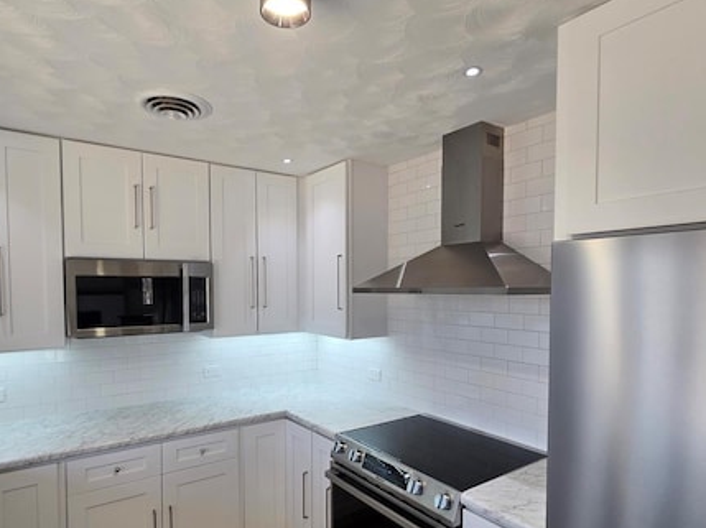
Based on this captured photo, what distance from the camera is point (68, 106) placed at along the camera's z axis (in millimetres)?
1872

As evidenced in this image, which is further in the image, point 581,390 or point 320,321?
point 320,321

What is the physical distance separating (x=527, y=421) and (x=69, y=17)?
7.72 ft

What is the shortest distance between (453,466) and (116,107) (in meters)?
2.12

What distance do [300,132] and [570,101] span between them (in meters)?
1.29

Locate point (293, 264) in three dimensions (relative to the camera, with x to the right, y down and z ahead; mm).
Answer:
(-428, 15, 3090)

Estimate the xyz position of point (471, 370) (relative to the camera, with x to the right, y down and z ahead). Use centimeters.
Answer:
(64, 59, 237)

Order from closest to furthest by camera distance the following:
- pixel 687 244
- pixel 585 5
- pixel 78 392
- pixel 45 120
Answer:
pixel 687 244 < pixel 585 5 < pixel 45 120 < pixel 78 392

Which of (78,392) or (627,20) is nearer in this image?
(627,20)

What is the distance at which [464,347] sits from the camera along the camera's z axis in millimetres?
2421

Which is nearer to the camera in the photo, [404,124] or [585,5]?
[585,5]

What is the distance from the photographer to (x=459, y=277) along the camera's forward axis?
6.26 feet

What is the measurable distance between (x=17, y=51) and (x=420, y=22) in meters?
1.30

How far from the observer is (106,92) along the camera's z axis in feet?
5.75

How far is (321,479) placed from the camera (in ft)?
7.62

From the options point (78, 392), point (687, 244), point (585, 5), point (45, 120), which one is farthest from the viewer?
point (78, 392)

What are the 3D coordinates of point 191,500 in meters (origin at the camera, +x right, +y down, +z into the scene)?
(-0.89, 1.31, 2.25)

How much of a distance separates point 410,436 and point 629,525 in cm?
120

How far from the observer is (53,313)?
7.17ft

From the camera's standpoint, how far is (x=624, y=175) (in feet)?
3.99

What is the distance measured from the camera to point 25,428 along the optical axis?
2.13 metres

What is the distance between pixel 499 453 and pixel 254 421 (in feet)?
4.46

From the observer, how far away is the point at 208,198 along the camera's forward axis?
273cm
